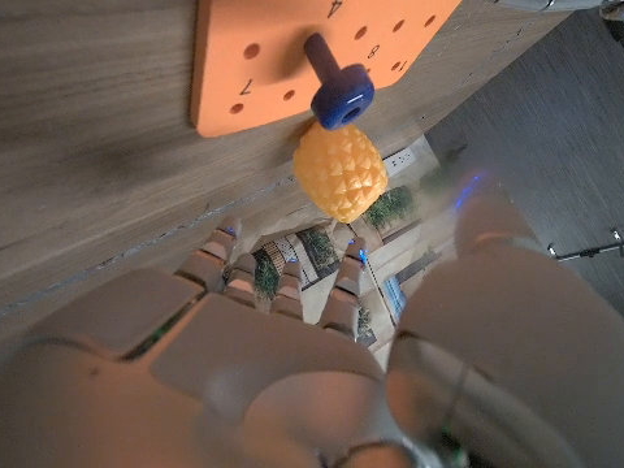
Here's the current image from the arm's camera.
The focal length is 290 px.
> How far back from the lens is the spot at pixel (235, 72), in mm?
154 millimeters
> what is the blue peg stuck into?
the orange board with holes
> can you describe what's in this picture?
a robot hand is reaching near a wooden surface with an orange numbered board holding a blue peg, and a yellow pineapple-shaped object sits beside it.
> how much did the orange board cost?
there's no way to tell its price from this photo.
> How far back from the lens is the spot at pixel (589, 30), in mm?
1333 millimeters
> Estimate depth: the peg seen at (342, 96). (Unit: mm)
149 millimeters
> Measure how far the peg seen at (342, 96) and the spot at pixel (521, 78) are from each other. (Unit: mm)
1932 millimeters
